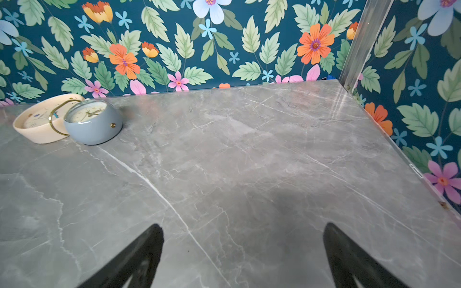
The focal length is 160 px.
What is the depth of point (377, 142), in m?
0.28
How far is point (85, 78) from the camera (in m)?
0.43
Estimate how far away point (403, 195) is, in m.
0.21
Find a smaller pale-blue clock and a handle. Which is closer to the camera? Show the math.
Smaller pale-blue clock: at (93, 123), depth ≈ 29.9 cm
Handle: at (61, 134), depth ≈ 33.4 cm
Comparison: 29.9 < 33.4
Answer: smaller pale-blue clock
